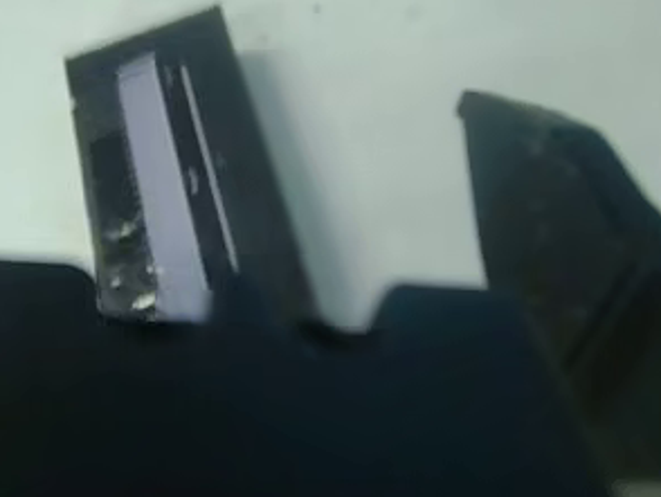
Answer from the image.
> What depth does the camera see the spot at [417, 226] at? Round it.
around 20 cm
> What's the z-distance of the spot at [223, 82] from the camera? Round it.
around 20 cm
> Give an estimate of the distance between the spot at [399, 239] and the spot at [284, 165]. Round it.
around 4 cm
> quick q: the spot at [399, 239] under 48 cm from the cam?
yes
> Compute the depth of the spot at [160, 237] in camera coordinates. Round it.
around 18 cm
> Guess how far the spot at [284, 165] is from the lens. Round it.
around 21 cm
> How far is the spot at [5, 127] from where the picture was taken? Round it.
around 23 cm
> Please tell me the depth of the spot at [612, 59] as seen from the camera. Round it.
around 21 cm
